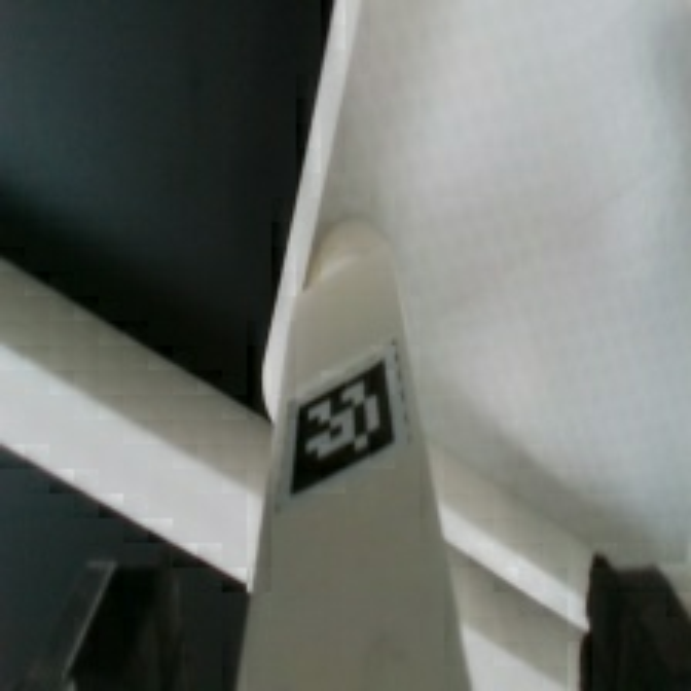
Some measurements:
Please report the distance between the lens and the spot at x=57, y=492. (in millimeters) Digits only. 195
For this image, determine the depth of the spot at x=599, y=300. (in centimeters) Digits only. 17.7
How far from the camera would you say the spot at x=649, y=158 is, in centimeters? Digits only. 16.7
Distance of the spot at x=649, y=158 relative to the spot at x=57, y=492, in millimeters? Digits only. 231
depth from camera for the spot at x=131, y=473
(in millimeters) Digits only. 160
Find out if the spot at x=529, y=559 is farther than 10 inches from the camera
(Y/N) N
